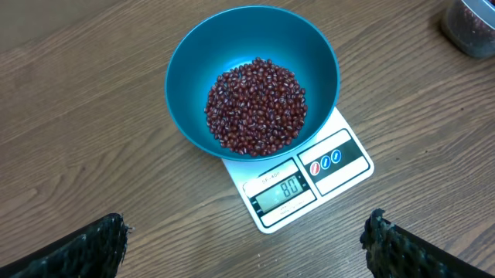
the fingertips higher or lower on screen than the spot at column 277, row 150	lower
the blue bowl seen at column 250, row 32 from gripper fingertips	0.248 m
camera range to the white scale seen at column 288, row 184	0.288 m
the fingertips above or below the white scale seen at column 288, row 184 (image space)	below
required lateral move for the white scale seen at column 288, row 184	right
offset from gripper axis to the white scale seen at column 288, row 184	right: 0.046 m and down: 0.101 m
